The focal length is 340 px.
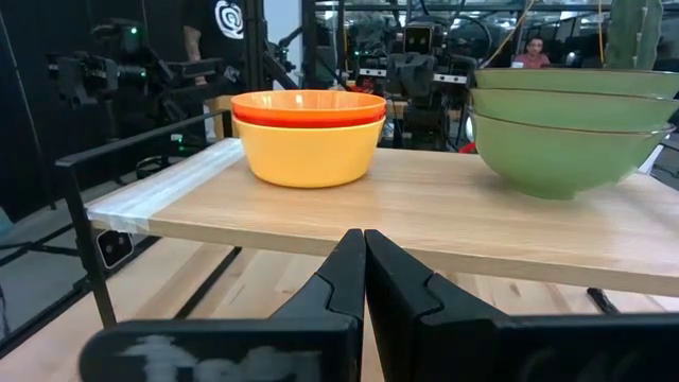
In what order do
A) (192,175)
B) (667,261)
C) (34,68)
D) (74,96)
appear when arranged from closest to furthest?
1. (667,261)
2. (192,175)
3. (74,96)
4. (34,68)

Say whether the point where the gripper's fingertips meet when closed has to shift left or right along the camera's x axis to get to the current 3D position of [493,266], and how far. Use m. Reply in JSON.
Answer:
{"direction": "right", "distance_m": 0.071}

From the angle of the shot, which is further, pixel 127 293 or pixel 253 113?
pixel 127 293

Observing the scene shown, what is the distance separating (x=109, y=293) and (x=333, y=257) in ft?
1.25

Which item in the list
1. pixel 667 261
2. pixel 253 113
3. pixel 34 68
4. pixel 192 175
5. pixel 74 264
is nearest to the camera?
pixel 667 261

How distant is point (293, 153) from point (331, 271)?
0.17 meters

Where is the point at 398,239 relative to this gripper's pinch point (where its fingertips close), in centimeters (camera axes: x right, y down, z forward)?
(2.4, 0.9, 8.2)

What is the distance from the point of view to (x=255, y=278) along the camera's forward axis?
15.58 inches

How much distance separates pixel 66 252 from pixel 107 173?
4.048 ft

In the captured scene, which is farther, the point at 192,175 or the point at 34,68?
the point at 34,68

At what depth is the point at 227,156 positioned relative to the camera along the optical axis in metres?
0.33

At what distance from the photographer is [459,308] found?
0.199 ft

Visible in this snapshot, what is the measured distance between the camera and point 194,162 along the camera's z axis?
312mm

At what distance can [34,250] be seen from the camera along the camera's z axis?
6.564ft

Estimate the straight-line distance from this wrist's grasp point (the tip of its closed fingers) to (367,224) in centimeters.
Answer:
9.7

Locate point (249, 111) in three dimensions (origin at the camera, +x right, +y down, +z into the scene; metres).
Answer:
(-0.058, -0.053, 0.232)

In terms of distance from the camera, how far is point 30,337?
30.6 centimetres

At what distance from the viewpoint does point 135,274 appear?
1.298 feet

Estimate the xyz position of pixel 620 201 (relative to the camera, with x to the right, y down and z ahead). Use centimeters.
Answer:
(19.7, 0.8, 23.7)

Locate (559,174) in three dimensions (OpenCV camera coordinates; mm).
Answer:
(138, -10, 211)

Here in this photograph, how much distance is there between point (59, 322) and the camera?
0.32 meters

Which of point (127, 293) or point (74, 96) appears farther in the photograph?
point (74, 96)

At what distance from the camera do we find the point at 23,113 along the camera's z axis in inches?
88.98

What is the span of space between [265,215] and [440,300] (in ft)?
0.54

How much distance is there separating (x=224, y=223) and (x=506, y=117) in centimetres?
18.2

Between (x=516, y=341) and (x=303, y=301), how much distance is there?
38 millimetres

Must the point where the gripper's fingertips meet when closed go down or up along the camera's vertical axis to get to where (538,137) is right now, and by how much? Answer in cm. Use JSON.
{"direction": "up", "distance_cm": 4.9}
